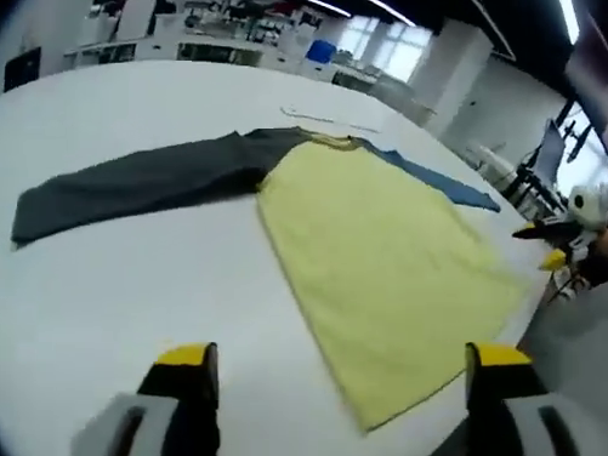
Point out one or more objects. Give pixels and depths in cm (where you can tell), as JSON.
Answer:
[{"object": "white desk", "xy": [123, 318]}, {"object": "shirt", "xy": [388, 257], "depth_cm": 26.3}, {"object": "blue sleeve", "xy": [444, 181], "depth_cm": 53.2}, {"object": "dark grey sleeve", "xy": [134, 186], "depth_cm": 22.8}]

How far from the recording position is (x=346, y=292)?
21.1 centimetres

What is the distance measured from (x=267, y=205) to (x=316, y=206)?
0.187 feet

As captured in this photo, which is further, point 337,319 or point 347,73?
point 347,73

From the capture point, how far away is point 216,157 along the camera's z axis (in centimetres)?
30.8

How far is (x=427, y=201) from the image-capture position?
406 mm

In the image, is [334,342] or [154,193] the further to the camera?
[154,193]

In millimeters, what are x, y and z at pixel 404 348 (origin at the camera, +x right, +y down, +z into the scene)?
(80, 100, 182)

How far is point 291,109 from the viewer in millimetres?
556

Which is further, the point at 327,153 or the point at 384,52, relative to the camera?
the point at 384,52

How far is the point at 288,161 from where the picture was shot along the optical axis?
0.349 metres

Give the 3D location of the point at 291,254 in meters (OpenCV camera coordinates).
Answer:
(-0.011, 0.023, 0.227)

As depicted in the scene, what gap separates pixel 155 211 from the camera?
0.216 m

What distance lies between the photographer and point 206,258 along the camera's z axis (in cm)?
19.7

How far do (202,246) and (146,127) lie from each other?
26.7 cm

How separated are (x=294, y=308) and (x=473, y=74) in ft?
17.479

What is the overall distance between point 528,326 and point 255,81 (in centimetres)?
90.6

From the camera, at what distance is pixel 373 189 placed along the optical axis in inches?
14.44
